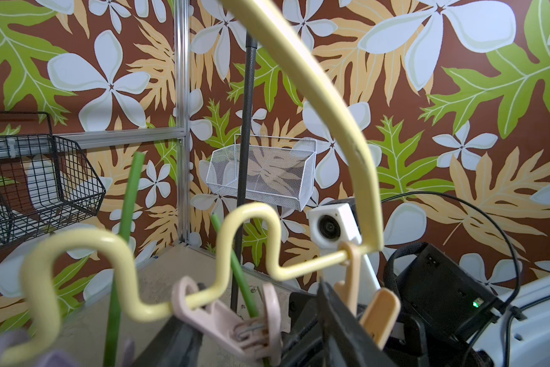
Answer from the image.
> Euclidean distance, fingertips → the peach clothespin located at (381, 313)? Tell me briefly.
Roughly 2.6 inches.
